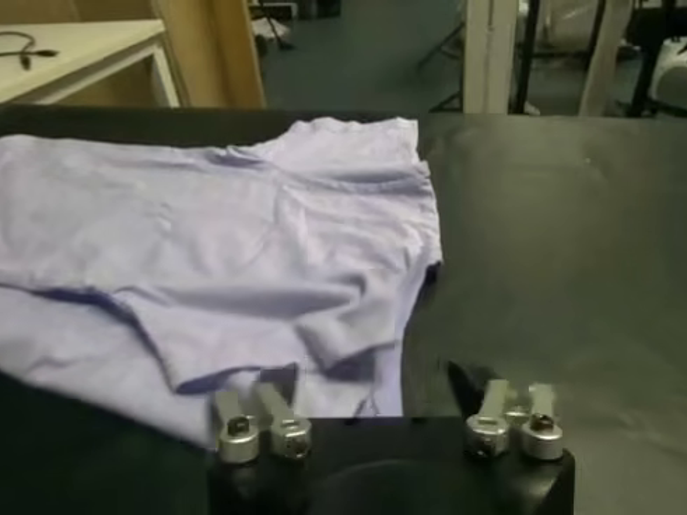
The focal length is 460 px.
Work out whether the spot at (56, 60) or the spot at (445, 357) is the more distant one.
the spot at (56, 60)
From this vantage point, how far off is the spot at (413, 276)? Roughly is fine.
326 mm
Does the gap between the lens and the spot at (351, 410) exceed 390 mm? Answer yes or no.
no
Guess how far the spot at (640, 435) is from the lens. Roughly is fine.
222 mm
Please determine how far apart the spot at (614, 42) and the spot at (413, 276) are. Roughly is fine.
1241 mm
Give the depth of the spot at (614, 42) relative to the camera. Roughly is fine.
1197 mm
